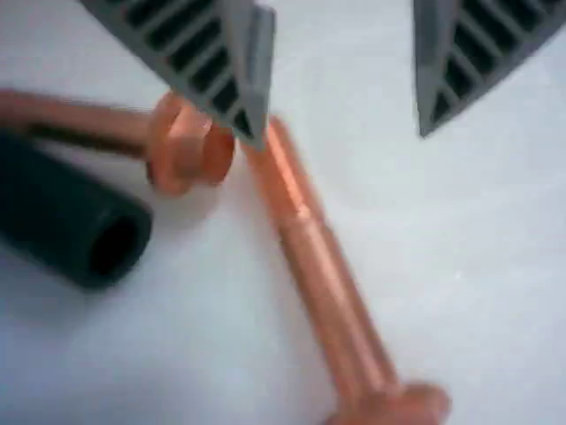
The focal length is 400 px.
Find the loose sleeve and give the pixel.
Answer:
(72, 222)

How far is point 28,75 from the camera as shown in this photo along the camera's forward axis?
17.6 centimetres
